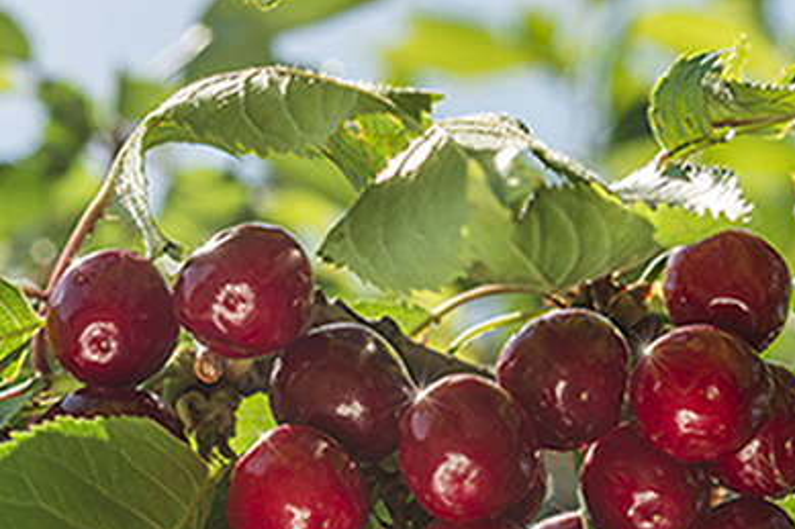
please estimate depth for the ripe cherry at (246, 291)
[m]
Its depth is about 0.321 m.
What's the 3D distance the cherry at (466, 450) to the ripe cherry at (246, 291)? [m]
It's about 0.044 m.
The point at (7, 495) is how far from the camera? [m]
Somewhere near 0.295 m.
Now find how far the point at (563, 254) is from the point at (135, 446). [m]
I get 0.070 m.
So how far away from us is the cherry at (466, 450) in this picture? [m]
That's 0.312 m.
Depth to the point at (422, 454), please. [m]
Depth: 0.314 m.
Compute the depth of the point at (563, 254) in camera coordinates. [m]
0.317 m or so.
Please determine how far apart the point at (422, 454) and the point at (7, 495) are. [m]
roughly 0.060 m
